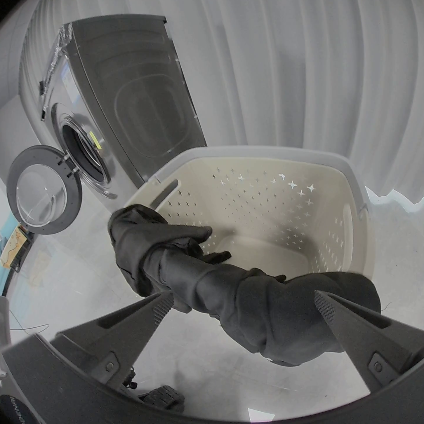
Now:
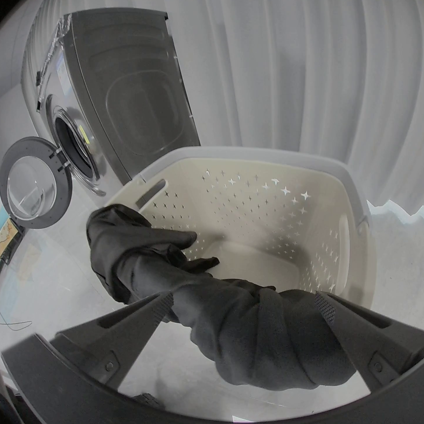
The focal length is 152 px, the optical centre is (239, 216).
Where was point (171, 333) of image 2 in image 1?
[187, 326]
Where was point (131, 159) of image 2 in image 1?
[142, 161]
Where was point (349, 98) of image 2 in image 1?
[348, 92]
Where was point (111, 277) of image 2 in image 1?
[137, 272]
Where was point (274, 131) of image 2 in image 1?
[278, 127]
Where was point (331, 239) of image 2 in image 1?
[336, 227]
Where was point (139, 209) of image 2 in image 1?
[156, 208]
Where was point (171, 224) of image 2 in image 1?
[185, 222]
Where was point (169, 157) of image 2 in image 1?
[181, 158]
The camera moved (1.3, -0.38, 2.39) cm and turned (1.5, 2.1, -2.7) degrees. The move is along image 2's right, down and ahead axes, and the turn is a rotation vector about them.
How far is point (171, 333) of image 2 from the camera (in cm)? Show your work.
Same point in image 1: (187, 326)
Lens distortion: too large to triangulate
Depth: about 35.7 cm
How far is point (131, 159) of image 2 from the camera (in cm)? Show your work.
Same point in image 1: (142, 161)
Lens distortion: too large to triangulate
Depth: about 36.6 cm
